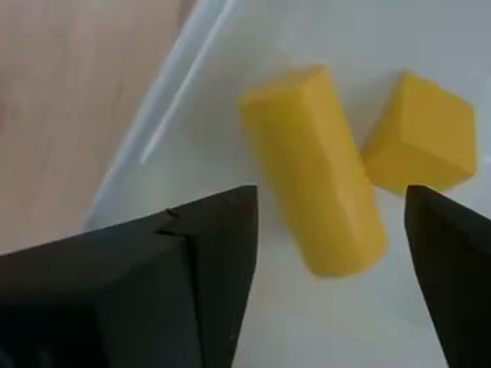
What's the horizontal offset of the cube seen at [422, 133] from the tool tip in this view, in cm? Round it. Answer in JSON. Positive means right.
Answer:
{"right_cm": 3}
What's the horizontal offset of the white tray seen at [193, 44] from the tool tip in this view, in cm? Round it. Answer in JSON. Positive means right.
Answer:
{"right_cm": -5}
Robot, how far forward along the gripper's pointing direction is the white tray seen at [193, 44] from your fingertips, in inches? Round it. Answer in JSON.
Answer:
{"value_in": 2}
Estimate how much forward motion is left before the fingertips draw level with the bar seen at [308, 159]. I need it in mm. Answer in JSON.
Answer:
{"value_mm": 24}
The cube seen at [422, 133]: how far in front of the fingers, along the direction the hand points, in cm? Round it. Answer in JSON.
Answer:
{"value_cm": 4}
